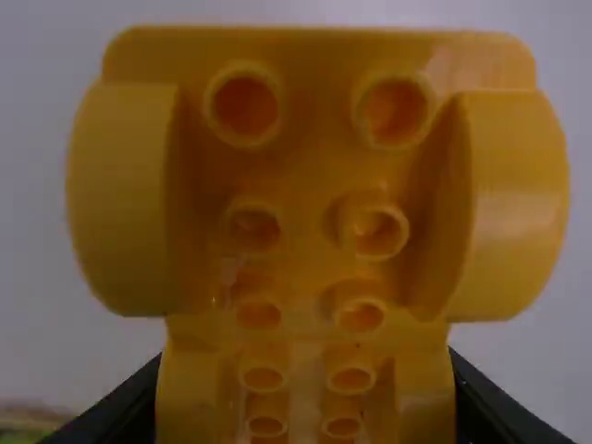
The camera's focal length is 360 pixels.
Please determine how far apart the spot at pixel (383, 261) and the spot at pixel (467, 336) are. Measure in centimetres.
19.1
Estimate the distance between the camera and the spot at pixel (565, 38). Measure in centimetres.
15.7
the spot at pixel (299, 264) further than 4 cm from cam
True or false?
true
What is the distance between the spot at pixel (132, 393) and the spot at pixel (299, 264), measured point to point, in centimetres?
4.0
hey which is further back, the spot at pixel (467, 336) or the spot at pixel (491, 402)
spot at pixel (467, 336)
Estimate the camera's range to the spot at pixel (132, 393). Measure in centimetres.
6.8
